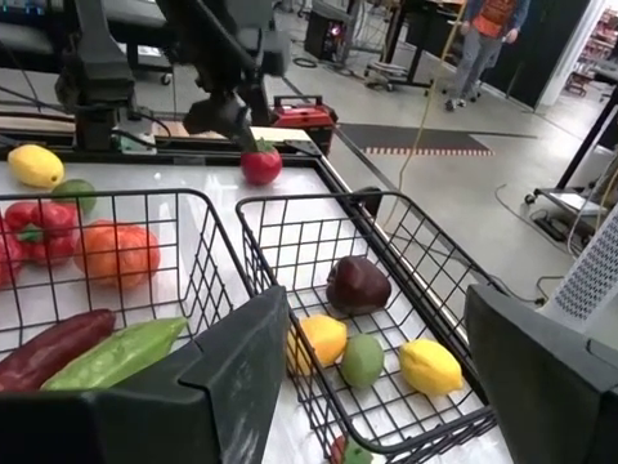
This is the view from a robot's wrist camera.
By my estimate, pixel (x=169, y=266) is 53cm from the camera.
Relative to the camera, pixel (x=317, y=117) sits at a depth of 253cm.
The actual distance between pixel (x=169, y=266) and pixel (x=568, y=424) is close to 51cm.
